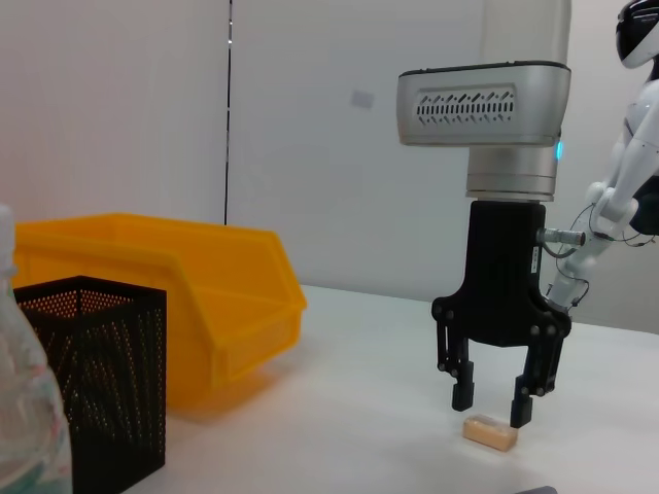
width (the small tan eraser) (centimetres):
2
